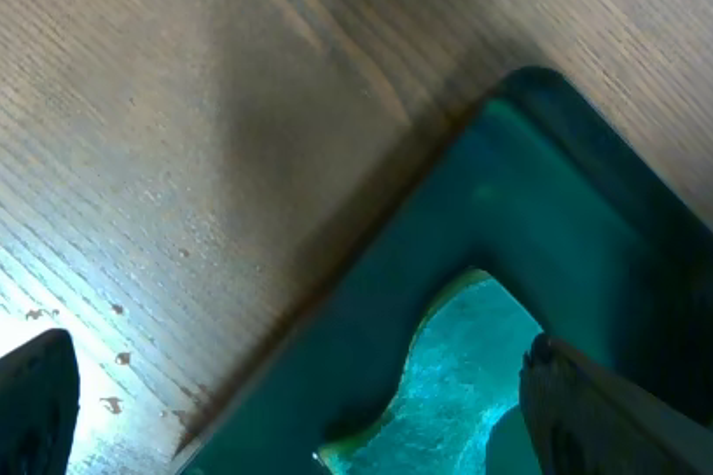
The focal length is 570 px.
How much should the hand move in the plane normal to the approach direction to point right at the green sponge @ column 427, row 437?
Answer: Right by 56 mm and down by 147 mm
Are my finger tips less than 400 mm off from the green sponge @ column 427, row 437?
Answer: Yep
